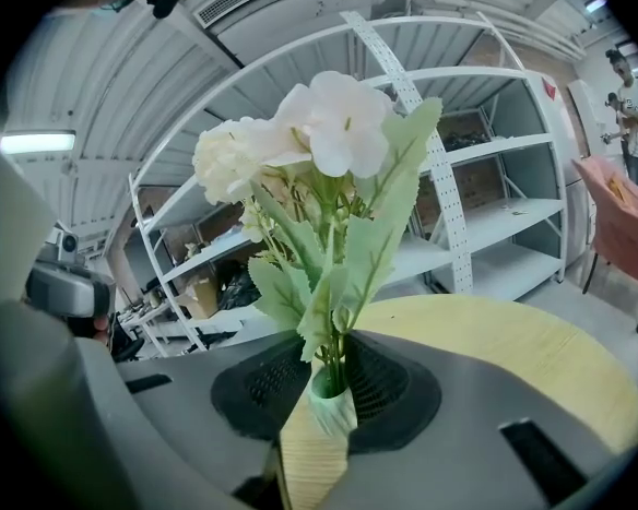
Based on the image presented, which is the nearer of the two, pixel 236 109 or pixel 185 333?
pixel 236 109

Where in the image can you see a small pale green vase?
(333, 408)

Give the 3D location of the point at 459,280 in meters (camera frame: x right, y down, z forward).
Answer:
(0.670, 0.125, 0.634)

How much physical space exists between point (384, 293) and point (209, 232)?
1818 mm

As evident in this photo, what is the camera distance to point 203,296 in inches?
41.00

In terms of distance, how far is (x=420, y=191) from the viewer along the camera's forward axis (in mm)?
1125

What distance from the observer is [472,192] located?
103.2 cm

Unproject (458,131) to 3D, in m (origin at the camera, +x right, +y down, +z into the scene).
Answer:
(1.130, -1.022, 0.891)

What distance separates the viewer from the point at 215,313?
107.8cm

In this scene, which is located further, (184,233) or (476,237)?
(184,233)

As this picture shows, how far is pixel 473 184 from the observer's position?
3.310ft

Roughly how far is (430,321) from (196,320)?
1.500m

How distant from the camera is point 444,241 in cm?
74.7

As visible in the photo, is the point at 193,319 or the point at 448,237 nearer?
the point at 448,237

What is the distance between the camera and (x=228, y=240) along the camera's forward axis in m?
0.828

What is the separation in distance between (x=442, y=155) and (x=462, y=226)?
32.2 centimetres

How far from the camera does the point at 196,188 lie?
2.726 feet

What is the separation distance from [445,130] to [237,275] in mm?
1929
